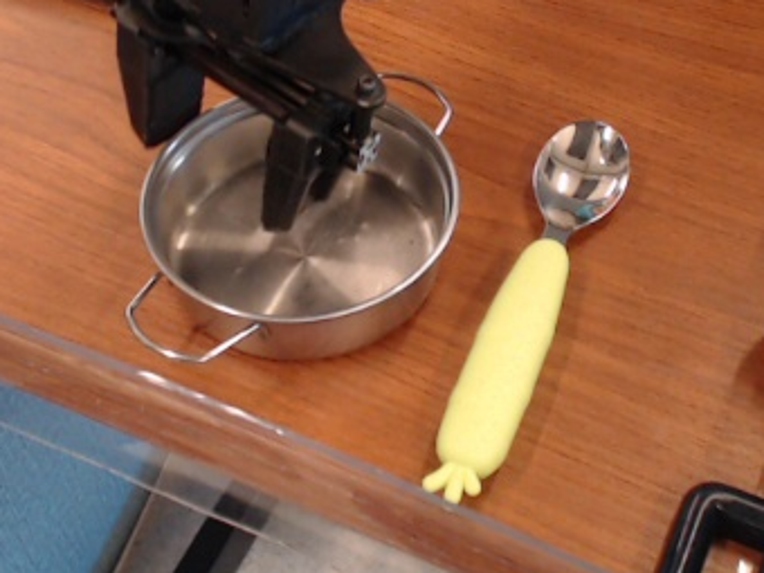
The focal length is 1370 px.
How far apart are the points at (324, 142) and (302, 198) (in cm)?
2.6
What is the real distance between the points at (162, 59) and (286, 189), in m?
0.061
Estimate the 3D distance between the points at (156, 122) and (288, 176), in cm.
6.5
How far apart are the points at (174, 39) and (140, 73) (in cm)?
1.6
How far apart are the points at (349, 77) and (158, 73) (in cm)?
7.7
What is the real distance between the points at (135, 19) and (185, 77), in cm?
3.6
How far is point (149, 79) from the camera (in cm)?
43.2
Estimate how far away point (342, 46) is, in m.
0.400
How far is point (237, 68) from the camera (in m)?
0.413
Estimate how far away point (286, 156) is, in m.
0.403
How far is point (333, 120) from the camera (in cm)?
39.6
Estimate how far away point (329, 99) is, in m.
0.398
